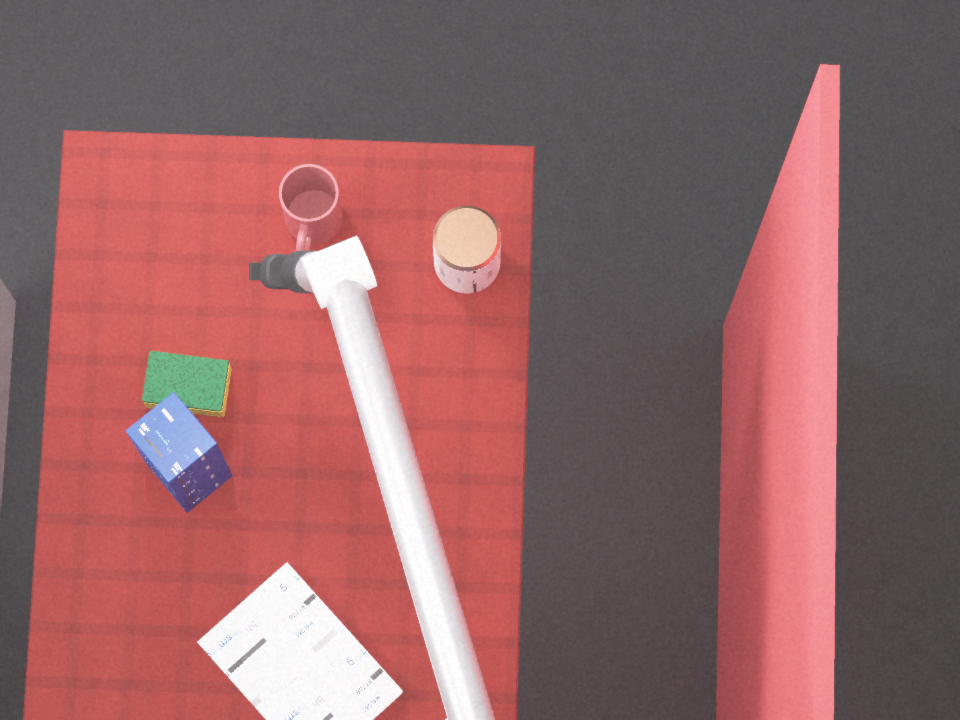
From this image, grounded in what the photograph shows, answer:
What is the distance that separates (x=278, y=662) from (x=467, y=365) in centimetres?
39.0

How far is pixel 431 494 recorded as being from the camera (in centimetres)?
317.7

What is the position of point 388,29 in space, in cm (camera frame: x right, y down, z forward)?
(-13.5, -48.7, 424.6)

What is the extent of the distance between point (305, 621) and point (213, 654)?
0.10m

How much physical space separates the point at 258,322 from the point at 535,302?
1.00 metres

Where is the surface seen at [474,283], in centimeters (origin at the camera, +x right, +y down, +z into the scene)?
(-0.6, -8.4, 317.8)

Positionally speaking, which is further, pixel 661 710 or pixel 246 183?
pixel 661 710

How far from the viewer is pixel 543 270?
416.9 centimetres

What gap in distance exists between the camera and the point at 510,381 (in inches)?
126.12

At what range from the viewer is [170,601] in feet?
10.34

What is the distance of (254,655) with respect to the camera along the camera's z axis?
10.242ft

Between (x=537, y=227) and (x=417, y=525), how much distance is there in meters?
1.44

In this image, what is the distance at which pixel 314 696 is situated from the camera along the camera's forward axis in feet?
10.21

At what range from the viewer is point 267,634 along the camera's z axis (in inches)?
123.09

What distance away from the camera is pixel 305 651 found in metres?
3.12

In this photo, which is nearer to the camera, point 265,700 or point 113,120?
point 265,700
